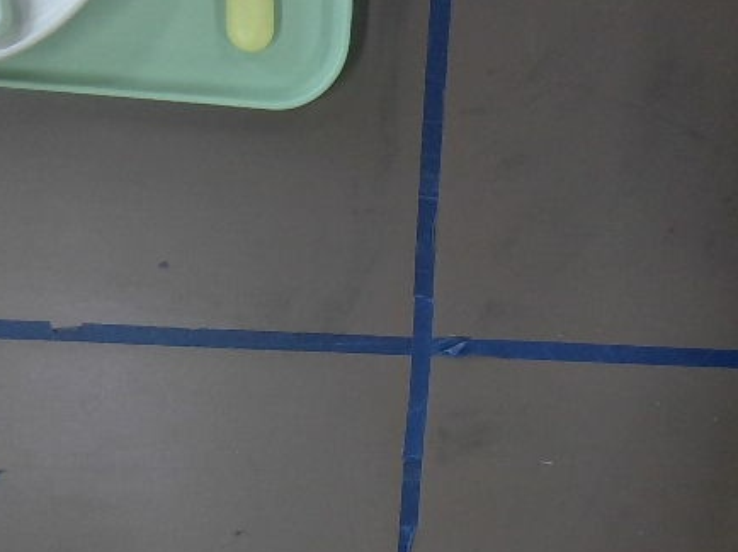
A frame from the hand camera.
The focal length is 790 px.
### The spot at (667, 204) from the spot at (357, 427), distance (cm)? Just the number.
19.3

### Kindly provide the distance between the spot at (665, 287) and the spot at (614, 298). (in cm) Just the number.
2.6

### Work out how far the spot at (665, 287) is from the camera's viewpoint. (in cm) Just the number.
39.9

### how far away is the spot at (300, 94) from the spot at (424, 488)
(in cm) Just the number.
21.2

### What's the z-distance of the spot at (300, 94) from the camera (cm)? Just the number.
37.3

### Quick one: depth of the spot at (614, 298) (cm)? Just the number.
40.0

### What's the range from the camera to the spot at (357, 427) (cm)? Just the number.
41.2

